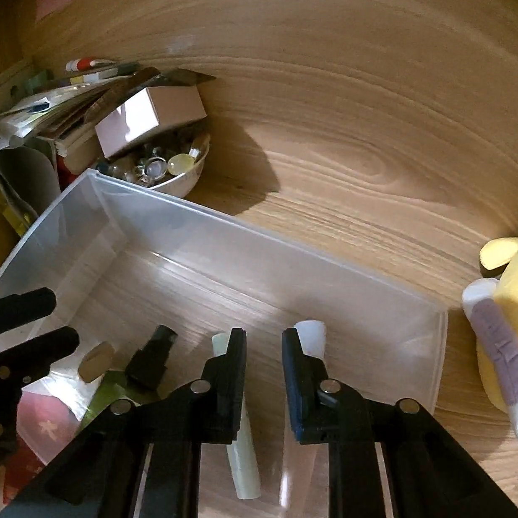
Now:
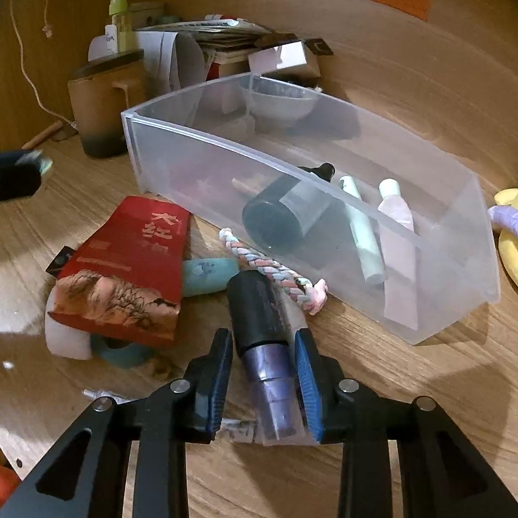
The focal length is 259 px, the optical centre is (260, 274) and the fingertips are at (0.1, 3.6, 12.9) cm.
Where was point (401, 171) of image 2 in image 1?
[328, 296]
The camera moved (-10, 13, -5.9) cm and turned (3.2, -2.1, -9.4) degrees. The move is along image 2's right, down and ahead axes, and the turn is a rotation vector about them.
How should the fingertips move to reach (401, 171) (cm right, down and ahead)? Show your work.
Same point in image 1: (328, 296)
Lens distortion: too large to triangulate
Depth by eye ≈ 21.3 cm
Right of the camera ≈ 13.8 cm
Down from the camera ≈ -10.1 cm
Offset = (right, down, depth) − fingertips = (13.8, -10.1, 21.3) − (0.1, 3.6, 12.9) = (13.7, -13.7, 8.4) cm
Between the fingers? no
